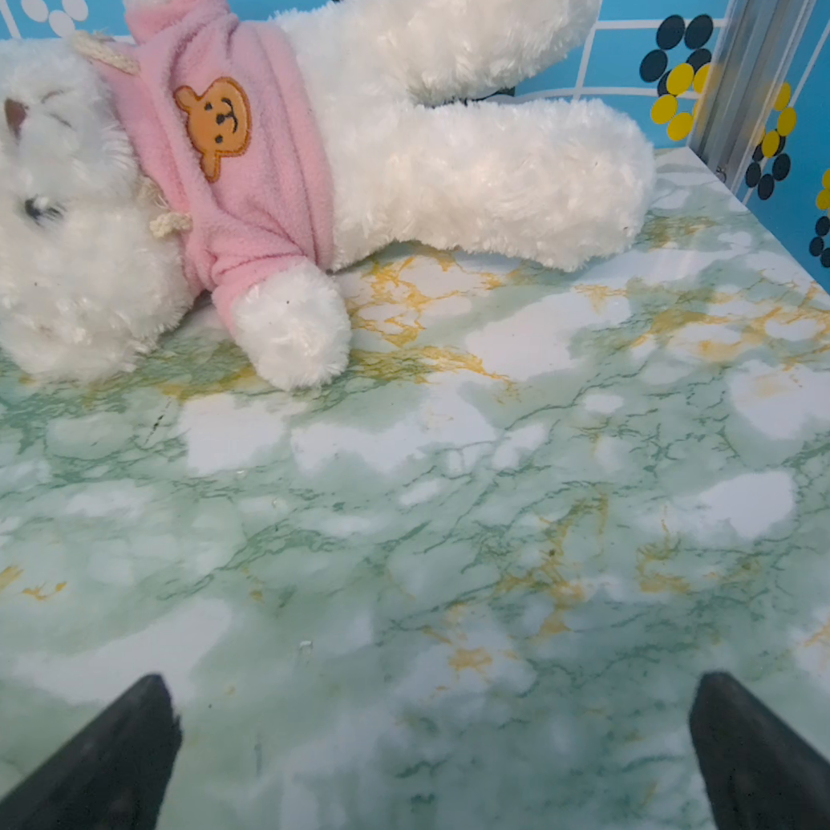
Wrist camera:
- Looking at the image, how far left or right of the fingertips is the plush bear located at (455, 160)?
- Right: 0.5 in.
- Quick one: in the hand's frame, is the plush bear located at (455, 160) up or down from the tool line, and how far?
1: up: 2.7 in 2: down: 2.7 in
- 1
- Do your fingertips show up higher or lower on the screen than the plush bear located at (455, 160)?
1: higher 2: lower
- 2
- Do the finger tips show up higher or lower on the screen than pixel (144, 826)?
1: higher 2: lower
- 1
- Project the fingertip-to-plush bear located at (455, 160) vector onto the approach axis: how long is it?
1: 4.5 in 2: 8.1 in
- 2
